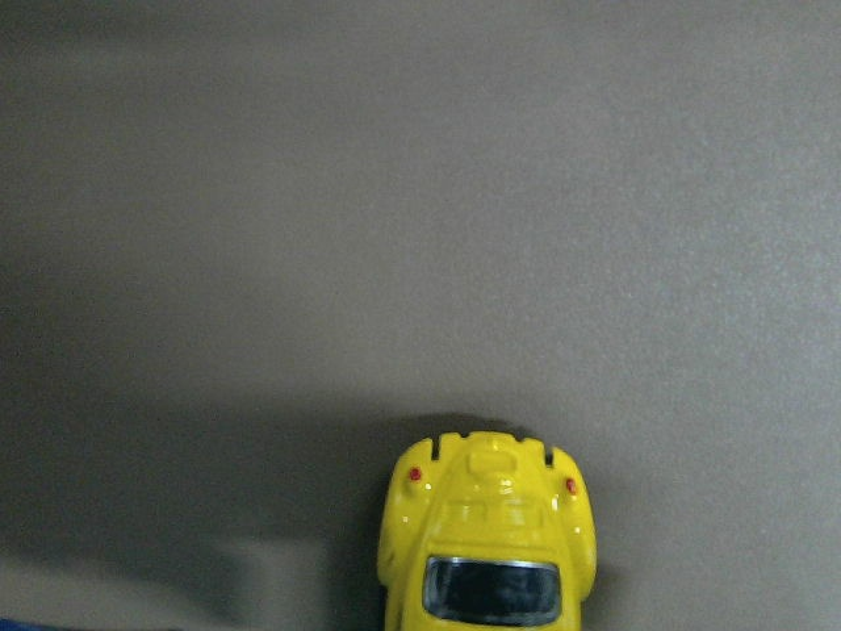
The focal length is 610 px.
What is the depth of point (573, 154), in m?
0.130
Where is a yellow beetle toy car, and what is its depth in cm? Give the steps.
Position in the image: (489, 531)
Edge pixels: (381, 531), (594, 531)
Span in pixels = 594 − 381 = 213 px
True span ≈ 4.4 cm
Depth = focal length × true span ÷ span in pixels = 610 × 4.4 ÷ 213 = 12.6 cm
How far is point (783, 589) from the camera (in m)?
0.153
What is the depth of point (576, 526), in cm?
12.5
